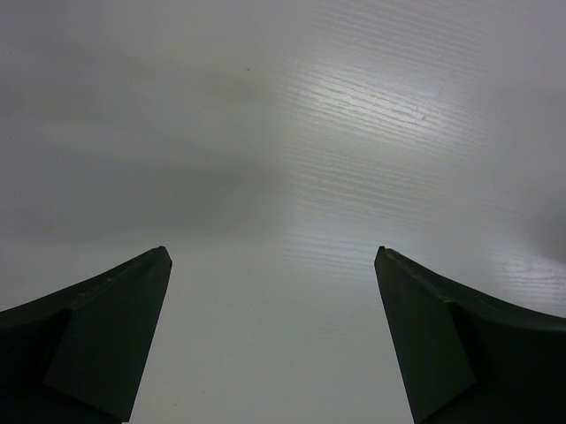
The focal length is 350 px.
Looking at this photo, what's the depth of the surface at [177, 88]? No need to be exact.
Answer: 20 centimeters
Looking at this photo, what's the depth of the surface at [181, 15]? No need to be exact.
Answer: 18 centimeters
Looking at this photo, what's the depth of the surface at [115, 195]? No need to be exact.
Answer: 22 centimeters
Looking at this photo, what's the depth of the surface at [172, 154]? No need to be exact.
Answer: 21 centimeters
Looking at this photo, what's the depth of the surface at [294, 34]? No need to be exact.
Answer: 20 centimeters
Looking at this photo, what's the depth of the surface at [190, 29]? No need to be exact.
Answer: 19 centimeters
